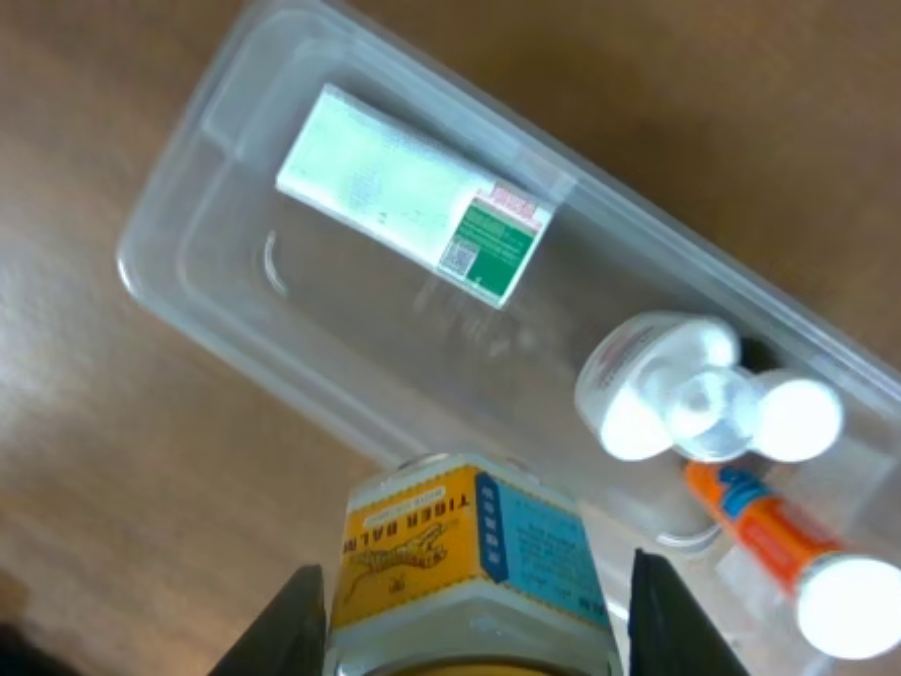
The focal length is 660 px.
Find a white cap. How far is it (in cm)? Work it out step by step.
Pixel: (857, 596)
Opposite edges: (857, 555), (857, 658)
Size in the image = 658 − 555 = 103 px
Physical size ≈ 3.4 cm
Depth = focal length × physical size / size in the image = 660 × 3.4 / 103 = 21.8 cm
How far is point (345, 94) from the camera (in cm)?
32.6
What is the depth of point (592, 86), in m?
0.323
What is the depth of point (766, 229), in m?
0.326
